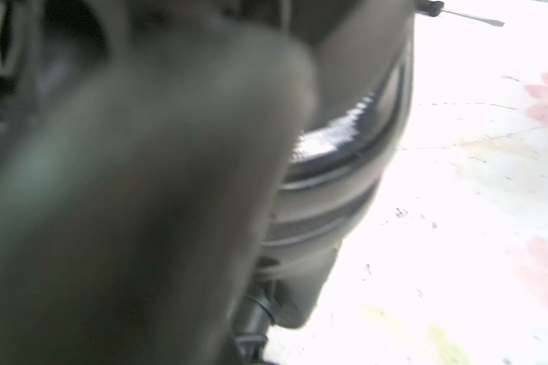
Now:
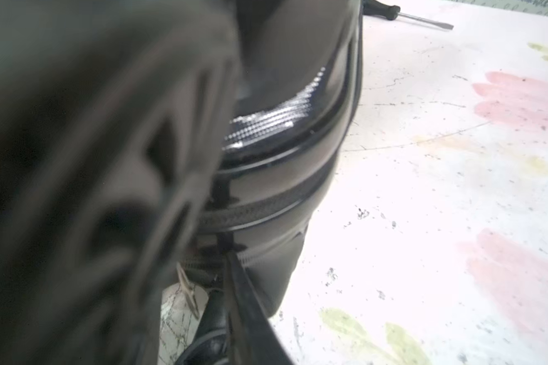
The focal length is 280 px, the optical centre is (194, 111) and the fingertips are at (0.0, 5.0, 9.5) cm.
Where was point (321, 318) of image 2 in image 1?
[356, 311]
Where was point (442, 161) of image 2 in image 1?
[488, 164]
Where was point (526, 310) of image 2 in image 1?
out of view
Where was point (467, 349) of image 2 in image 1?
[513, 354]
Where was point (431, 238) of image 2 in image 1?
[475, 242]
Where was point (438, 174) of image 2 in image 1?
[484, 178]
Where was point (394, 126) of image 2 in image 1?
[435, 126]
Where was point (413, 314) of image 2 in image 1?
[455, 315]
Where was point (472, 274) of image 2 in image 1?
[520, 281]
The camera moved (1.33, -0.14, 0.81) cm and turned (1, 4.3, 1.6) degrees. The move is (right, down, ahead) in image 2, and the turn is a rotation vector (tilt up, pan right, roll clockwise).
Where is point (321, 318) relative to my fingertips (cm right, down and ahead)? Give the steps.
In image 1: (356, 311)
Lens distortion: small
Corrected for the turn = (356, 311) rotated by (-1, -4.3, -1.6) degrees = (336, 306)
Parallax in x = 336 - 321 = 15 px
Pixels from centre = 336 - 194 = 142 px
Depth = (focal length · move right - pixels from centre · move ahead) / parallax = (280 · 1.33 - 142 · 0.81) / 15 = (372.4 - 115.02) / 15 = 257.38 / 15 = 17.2 cm
Right of the camera ≈ 7.8 cm
Down from the camera ≈ 11.9 cm
Offset = (right, down, depth) - fingertips = (7.8, 11.9, 17.2) - (0.0, 5.0, 9.5) = (7.8, 6.9, 7.7) cm
Would closing now pinch that exact spot? no
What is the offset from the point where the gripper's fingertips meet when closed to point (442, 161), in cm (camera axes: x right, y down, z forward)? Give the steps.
In image 1: (488, 164)
Lens distortion: small
Corrected for the turn = (488, 164) rotated by (-1, -4.3, -1.6) degrees = (449, 158)
Parallax in x = 449 - 442 = 7 px, too small to triangulate
Estimated depth ≈ 23.5 cm
Right of the camera ≈ 20.9 cm
Down from the camera ≈ 3.9 cm
Offset = (right, down, depth) - fingertips = (20.9, 3.9, 23.5) - (0.0, 5.0, 9.5) = (20.9, -1.1, 14.0) cm
Would closing now pinch that exact spot? no
